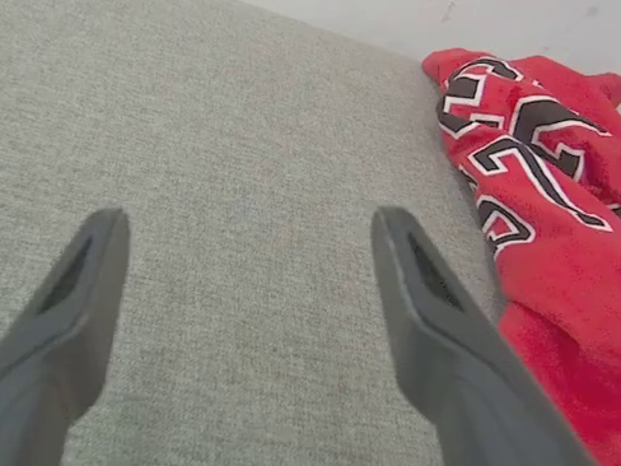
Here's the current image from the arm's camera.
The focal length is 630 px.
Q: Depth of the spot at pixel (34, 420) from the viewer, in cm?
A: 7.0
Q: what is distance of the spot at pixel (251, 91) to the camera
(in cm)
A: 29.7
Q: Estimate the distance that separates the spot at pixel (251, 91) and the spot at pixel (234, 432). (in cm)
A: 17.0
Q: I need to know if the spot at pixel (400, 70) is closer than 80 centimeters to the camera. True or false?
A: True
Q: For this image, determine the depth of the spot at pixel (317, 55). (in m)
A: 0.364
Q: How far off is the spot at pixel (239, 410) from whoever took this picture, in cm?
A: 18.2
